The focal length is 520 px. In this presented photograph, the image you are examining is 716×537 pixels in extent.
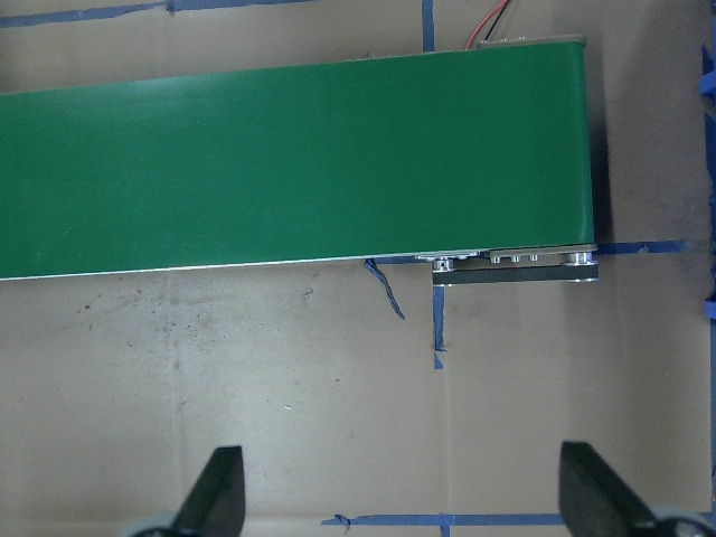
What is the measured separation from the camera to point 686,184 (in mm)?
446

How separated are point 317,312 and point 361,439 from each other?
4.81 inches

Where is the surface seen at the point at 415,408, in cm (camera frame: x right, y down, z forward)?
(5.0, 12.7, 47.0)

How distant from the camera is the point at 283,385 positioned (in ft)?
1.57

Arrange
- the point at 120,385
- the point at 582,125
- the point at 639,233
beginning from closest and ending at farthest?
the point at 582,125, the point at 639,233, the point at 120,385

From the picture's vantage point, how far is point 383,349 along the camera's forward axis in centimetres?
47.1

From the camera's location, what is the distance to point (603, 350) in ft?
1.50

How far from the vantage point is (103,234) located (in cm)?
41.1

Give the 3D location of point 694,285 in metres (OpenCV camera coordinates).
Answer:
(0.288, 0.015, 0.448)

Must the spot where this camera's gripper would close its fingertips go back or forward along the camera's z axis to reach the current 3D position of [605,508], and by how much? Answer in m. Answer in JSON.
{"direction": "back", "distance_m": 0.043}

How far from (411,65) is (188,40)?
0.22 m

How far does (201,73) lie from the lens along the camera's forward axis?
1.563 ft

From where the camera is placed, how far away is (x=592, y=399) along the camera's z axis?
458 millimetres

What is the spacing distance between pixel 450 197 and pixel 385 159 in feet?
0.19

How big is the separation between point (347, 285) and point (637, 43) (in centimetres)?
32.8

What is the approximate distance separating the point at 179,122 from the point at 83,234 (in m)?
0.12

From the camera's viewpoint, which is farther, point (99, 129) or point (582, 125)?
point (99, 129)

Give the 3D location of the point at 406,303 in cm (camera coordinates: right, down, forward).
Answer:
(4.2, 3.2, 46.8)

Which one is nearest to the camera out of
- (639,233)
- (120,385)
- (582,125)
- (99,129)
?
(582,125)

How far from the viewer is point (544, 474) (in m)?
0.46

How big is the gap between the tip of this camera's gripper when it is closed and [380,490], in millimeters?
346

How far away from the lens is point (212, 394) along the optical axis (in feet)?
1.59

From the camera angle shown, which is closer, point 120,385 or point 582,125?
point 582,125

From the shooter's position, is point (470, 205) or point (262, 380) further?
point (262, 380)

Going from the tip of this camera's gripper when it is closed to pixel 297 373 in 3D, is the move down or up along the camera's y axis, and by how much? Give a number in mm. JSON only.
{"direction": "down", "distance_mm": 38}

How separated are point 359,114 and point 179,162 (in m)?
0.14

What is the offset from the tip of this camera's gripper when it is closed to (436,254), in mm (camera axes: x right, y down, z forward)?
(46, -68, 233)
